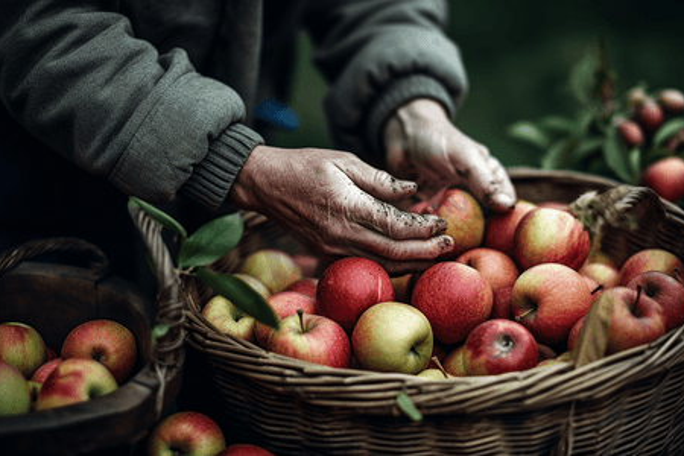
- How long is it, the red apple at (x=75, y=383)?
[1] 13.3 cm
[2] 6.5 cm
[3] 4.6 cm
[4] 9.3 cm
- [2] 6.5 cm
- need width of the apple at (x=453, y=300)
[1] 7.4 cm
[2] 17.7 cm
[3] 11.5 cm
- [1] 7.4 cm
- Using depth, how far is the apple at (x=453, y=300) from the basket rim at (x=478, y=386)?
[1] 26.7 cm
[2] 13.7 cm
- [2] 13.7 cm
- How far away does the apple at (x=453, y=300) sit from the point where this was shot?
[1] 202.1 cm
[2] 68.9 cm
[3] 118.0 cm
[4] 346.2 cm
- [2] 68.9 cm
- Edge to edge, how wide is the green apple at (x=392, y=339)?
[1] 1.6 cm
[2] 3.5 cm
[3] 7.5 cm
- [3] 7.5 cm
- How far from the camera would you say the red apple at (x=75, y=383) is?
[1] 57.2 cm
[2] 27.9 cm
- [1] 57.2 cm
